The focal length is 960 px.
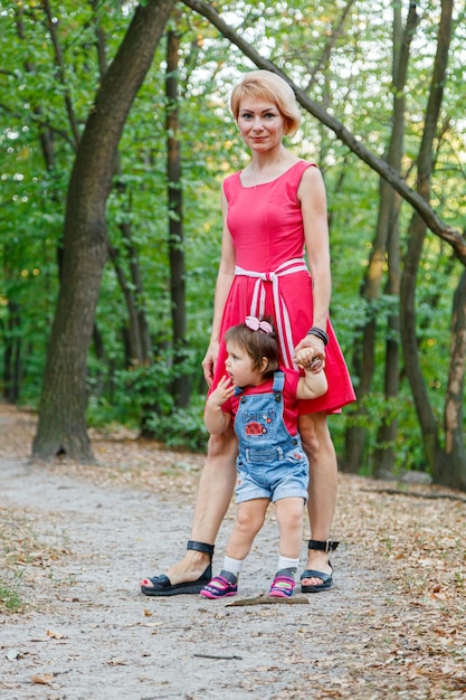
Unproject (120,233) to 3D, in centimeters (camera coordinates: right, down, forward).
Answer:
(-176, -182, 1490)

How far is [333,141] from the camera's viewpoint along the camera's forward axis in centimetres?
1484

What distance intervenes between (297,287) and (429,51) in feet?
29.8

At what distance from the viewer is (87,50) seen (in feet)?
42.4

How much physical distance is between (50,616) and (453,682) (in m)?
1.79

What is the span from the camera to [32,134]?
14.4 meters

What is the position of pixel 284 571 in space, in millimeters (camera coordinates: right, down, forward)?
(222, 957, 4129)

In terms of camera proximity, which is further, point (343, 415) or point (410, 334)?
point (343, 415)

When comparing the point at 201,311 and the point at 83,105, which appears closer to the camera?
the point at 83,105

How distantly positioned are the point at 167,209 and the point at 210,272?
7.15 ft

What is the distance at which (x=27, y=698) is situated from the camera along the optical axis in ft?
9.59

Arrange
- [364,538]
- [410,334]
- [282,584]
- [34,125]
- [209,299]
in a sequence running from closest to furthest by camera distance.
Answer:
1. [282,584]
2. [364,538]
3. [410,334]
4. [34,125]
5. [209,299]

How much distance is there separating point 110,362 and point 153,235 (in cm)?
1393

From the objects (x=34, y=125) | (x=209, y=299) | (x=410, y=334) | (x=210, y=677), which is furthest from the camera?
(x=209, y=299)

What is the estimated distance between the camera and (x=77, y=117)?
13.3 meters

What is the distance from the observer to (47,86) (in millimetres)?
11422

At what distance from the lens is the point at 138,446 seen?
1342 cm

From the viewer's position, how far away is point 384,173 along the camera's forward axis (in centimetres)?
841

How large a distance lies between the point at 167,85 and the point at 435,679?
11.5 metres

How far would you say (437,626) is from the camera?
11.4 ft

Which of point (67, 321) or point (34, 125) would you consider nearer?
point (67, 321)

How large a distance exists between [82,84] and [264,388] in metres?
9.43

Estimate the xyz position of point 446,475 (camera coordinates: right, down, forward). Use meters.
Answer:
(2.51, 1.48, 11.27)
